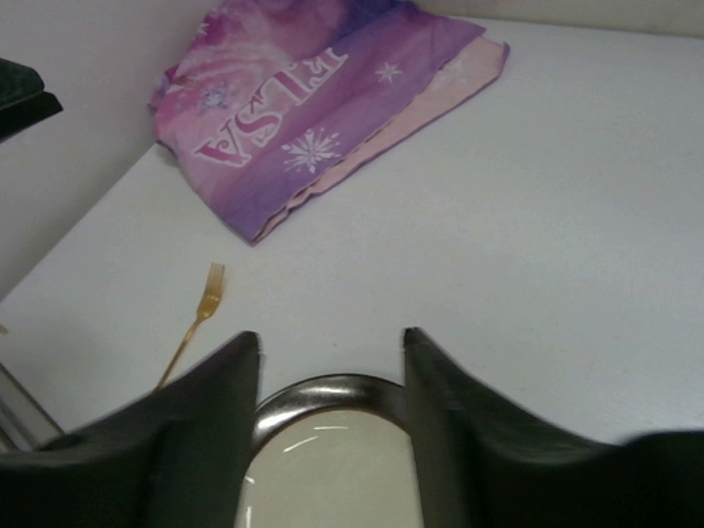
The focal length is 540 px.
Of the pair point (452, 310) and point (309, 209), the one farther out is point (309, 209).
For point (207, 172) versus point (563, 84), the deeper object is point (207, 172).
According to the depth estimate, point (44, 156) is 693 millimetres from the camera.
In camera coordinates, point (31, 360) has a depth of 611 millimetres.
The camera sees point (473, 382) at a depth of 102 millimetres.
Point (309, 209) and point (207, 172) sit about 167 millimetres from each other.
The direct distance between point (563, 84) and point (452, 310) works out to 301 millimetres.
